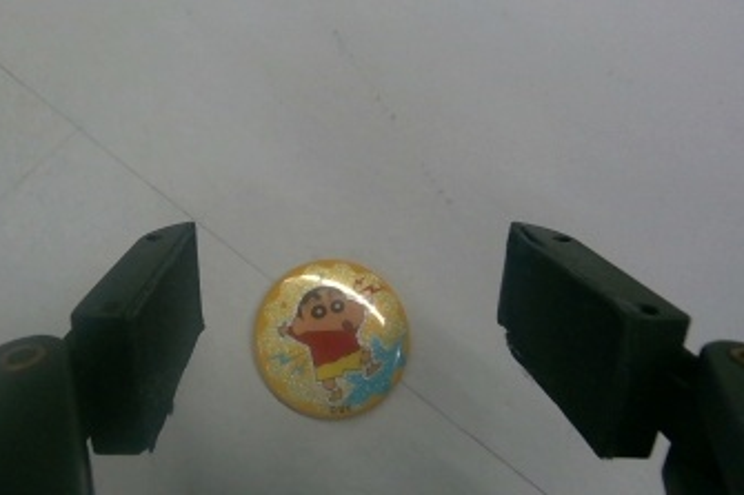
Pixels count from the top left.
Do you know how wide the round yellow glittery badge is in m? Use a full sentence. The span of the round yellow glittery badge from edge to edge is 0.043 m.
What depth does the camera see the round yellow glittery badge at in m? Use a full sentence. The round yellow glittery badge sits 0.137 m from the camera.
